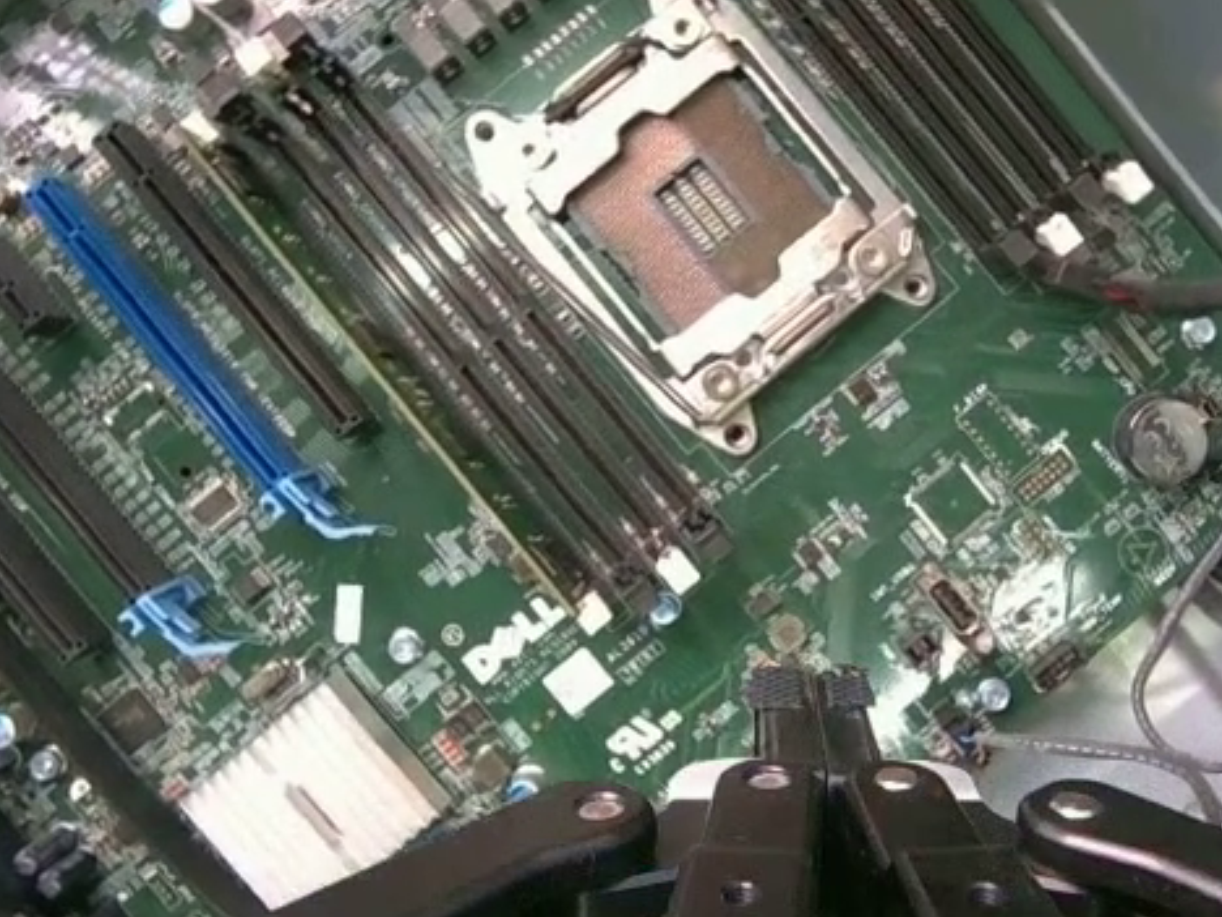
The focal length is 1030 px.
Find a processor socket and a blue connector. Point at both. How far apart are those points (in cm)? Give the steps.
Processor socket: pixel (685, 189), depth: about 24.6 cm
Blue connector: pixel (288, 487), depth: about 22.8 cm
Offset across the image: about 11.2 cm
Depth offset = 24.6 - 22.8 = 1.8 cm
Distance = sqrt(offset across the image^2 + depth offset^2) = sqrt(11.2^2 + 1.8^2) = 11.3 cm
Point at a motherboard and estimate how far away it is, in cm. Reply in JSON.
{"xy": [505, 194], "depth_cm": 24.4}
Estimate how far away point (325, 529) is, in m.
0.228
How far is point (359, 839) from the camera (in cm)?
23.5
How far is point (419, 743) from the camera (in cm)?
24.5
